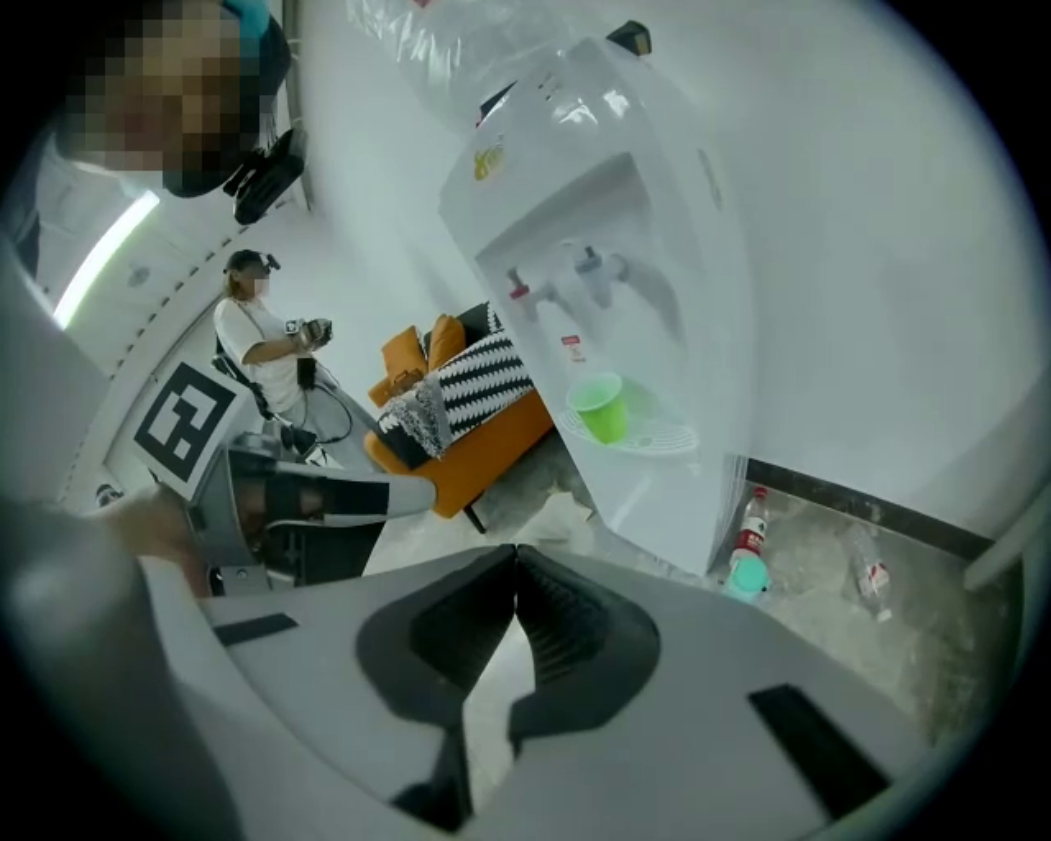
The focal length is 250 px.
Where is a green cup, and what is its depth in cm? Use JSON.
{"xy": [600, 416], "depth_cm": 28.9}
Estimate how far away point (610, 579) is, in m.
0.076
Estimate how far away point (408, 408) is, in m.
0.638
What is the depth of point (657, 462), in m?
0.339
